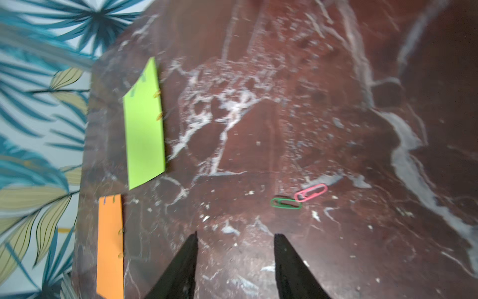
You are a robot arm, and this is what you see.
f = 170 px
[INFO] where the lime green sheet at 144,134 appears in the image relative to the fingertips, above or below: above
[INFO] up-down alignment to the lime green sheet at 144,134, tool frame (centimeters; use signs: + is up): -4.0
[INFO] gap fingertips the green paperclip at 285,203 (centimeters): 8.2
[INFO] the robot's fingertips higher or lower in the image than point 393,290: higher
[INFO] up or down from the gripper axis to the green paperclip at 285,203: down
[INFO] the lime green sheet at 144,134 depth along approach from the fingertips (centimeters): 24.3
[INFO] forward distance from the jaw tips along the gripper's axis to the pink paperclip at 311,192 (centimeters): 5.5
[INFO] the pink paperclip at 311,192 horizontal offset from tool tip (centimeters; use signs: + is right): +6.7
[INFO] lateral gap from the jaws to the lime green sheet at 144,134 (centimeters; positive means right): -18.0
